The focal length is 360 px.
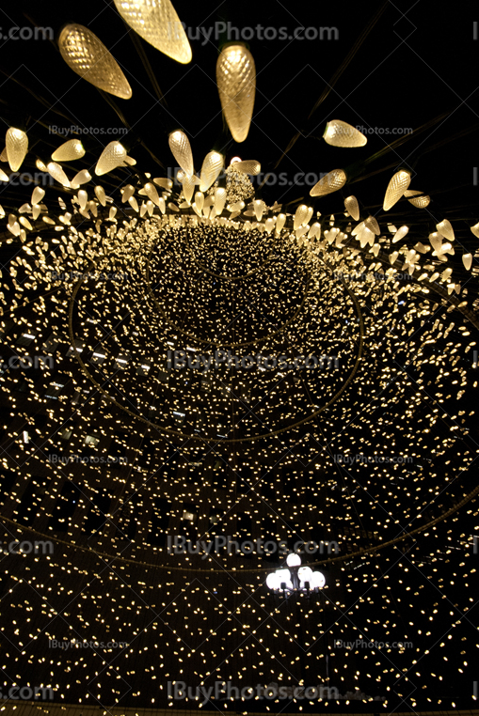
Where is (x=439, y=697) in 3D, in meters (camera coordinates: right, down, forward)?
(3.17, 5.39, 5.59)

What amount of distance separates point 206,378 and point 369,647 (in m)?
5.45

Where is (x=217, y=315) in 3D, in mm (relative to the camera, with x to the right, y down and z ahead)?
(-347, -691, 5757)

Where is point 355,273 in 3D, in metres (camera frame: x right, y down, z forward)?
(1.30, -0.94, 4.00)

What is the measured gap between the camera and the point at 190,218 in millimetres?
3500

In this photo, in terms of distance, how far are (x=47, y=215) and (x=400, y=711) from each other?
8.74 m

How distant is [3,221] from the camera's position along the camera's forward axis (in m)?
3.53

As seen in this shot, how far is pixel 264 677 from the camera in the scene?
608 cm

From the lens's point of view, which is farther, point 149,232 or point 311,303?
point 311,303

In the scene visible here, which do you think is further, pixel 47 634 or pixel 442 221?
pixel 47 634

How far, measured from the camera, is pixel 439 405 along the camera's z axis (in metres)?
4.80

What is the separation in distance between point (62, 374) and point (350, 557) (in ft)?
19.3

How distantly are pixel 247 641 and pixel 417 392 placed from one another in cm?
556

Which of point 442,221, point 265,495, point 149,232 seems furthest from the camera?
point 265,495

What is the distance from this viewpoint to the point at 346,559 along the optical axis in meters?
5.96

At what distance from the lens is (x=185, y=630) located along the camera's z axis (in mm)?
6436

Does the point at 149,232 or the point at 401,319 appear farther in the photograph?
the point at 401,319

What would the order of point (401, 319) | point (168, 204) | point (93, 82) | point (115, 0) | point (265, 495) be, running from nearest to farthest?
point (115, 0) < point (93, 82) < point (168, 204) < point (401, 319) < point (265, 495)

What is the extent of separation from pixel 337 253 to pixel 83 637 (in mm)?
7310

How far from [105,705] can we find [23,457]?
4.33 meters

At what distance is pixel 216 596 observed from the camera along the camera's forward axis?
6918mm

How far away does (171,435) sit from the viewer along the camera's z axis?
6602 mm

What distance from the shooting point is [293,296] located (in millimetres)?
5216
